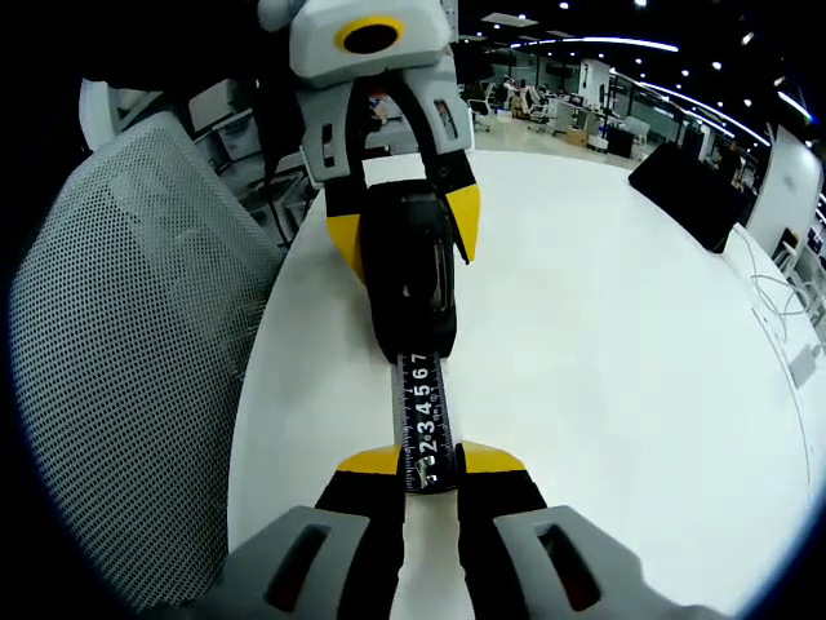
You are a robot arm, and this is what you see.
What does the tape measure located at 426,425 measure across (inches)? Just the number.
0.9
